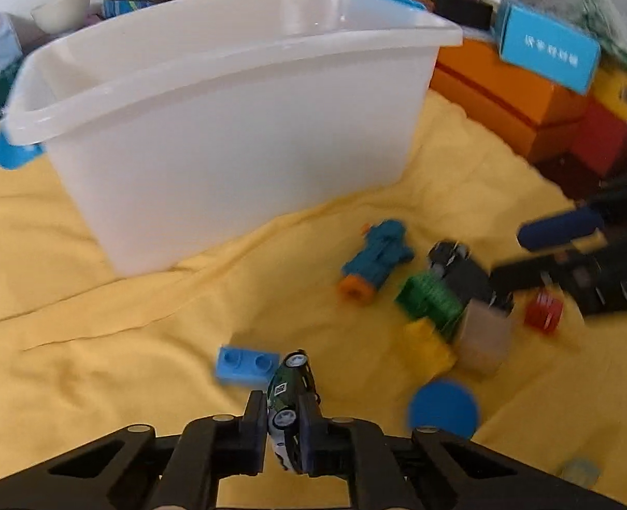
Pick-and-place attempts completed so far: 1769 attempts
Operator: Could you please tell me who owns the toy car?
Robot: Sorry, the photo can't show that.
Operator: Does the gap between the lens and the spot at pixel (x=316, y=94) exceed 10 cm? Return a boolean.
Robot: True
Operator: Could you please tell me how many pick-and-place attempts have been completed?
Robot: 1769 attempts.
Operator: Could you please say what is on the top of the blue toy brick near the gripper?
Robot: Raised round studs.
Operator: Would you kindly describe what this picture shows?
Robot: A black gripper holds a small toy car above a yellow cloth scattered with colourful blocks and toys, with a large white plastic bin behind them.
